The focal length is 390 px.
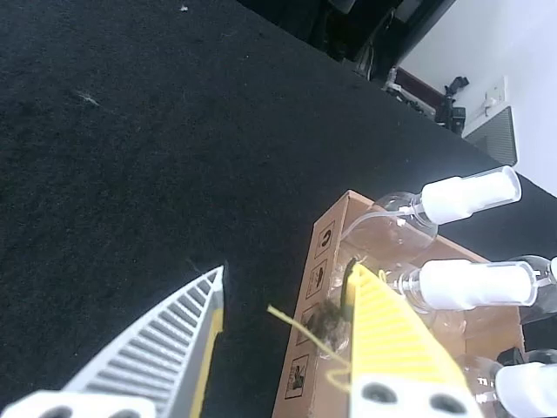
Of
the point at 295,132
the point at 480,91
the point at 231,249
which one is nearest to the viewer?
the point at 231,249

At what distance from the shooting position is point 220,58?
13.26 inches

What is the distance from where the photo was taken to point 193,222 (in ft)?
0.87

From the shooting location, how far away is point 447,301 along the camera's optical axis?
20.6 centimetres

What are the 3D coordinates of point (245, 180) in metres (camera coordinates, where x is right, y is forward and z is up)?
(-0.017, 0.296, 0.017)

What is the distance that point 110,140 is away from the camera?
10.46 inches

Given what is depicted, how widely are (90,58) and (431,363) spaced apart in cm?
29.2

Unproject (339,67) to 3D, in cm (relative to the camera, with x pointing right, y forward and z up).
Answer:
(7.1, 39.7, 13.6)

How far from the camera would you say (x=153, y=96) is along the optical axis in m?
0.29

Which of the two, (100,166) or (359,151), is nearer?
(100,166)

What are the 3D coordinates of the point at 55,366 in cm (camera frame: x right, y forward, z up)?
(-10.9, 20.3, -8.3)

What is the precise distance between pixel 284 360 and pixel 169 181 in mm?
140

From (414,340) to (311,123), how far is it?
275mm

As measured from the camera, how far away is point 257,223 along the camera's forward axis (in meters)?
0.28

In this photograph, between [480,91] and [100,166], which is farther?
[480,91]

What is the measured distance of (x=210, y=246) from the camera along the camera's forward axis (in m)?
0.26

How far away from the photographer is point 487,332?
0.30 m

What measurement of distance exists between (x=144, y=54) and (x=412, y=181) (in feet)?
0.84

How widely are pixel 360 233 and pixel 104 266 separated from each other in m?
0.16

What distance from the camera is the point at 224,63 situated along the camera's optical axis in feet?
1.10

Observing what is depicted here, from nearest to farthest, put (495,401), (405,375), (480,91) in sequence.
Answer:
(405,375) → (495,401) → (480,91)

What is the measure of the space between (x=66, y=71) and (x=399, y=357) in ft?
0.92

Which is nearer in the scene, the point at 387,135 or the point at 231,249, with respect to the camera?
the point at 231,249
